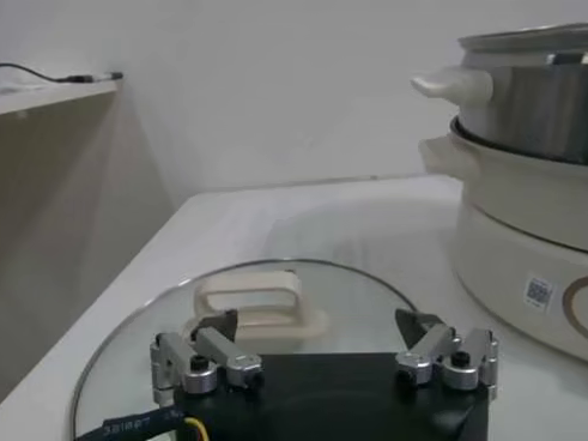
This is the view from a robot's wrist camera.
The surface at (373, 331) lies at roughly 33.0cm from the camera.
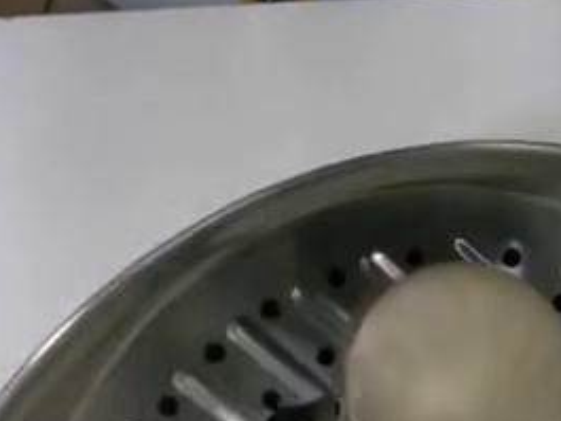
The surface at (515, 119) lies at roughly 38.9cm from the camera.
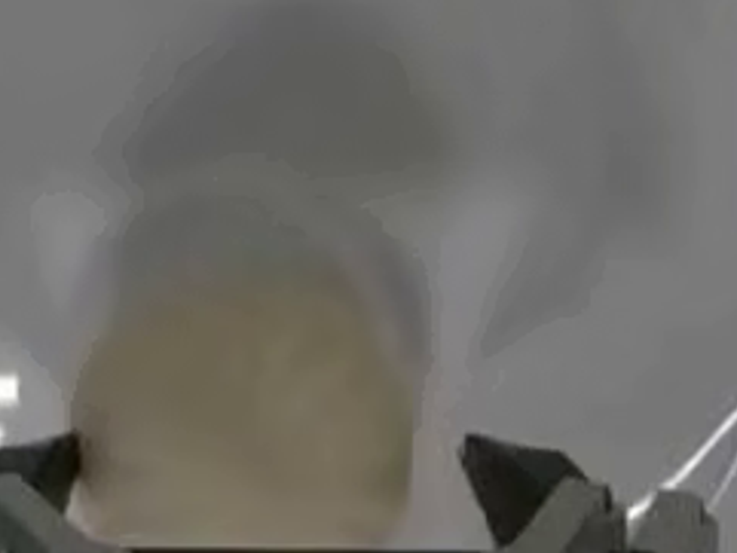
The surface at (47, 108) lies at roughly 23.4cm from the camera.
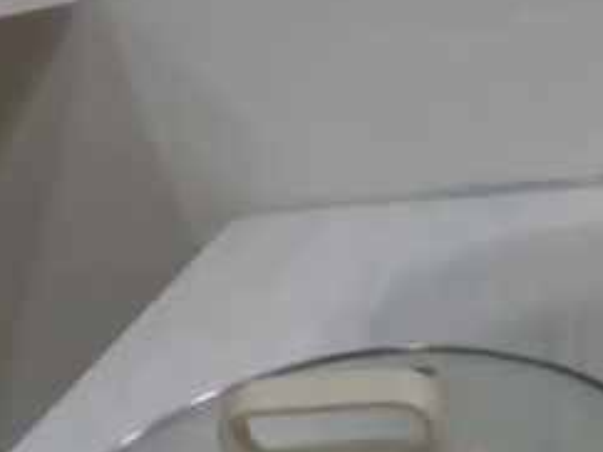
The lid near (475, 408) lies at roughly 38.1cm from the camera.
